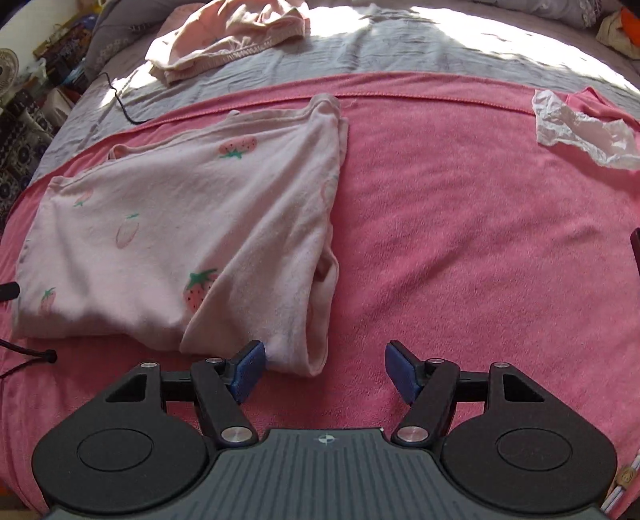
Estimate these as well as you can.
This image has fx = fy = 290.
Operator: In three-dimensional space, how far apart are pixel 320,22 and pixel 156,214?
A. 28 in
B. 7 in
C. 18 in
D. 11 in
Robot: C
Operator: What's the 3D distance pixel 235,304 to pixel 325,494?
A. 5 in
B. 3 in
Robot: A
Operator: From this vantage point, how far off is pixel 235,304?
A. 4 in
B. 10 in
C. 6 in
Robot: C
